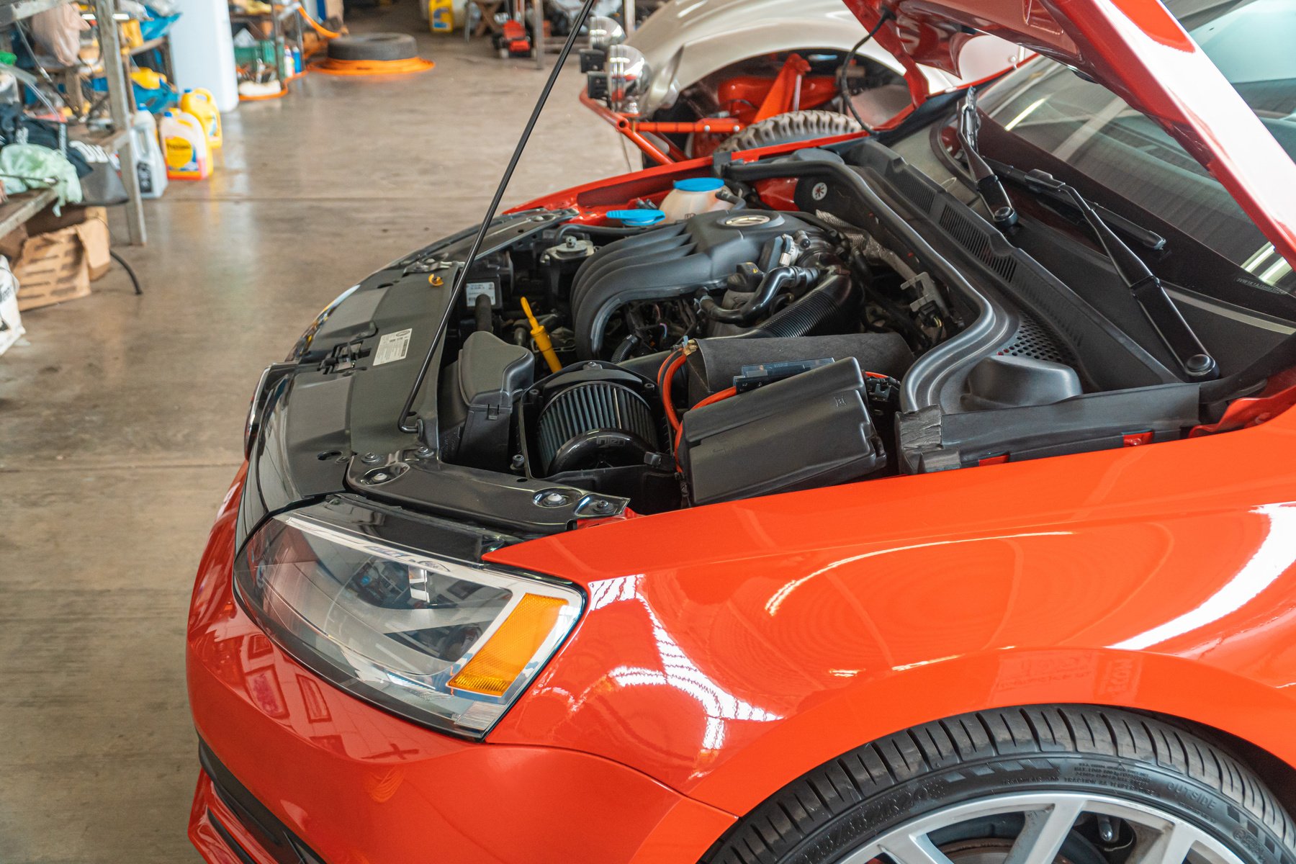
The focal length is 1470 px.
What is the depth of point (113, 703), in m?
3.188
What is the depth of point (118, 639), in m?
3.393
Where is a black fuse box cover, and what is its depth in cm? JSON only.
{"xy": [782, 438], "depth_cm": 223.9}
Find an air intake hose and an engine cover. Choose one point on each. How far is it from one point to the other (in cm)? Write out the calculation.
Air intake hose: at (810, 309), depth ≈ 276.7 cm
Engine cover: at (667, 264), depth ≈ 292.7 cm
Offset across the image ≈ 28.6 cm
Depth offset = 292.7 - 276.7 = 16.0 cm
Distance = √(offset across the image² + depth offset²) = √(28.6² + 16.0²) = 32.8 cm
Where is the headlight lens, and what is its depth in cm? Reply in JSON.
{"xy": [401, 617], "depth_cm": 214.0}
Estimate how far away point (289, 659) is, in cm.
221.8
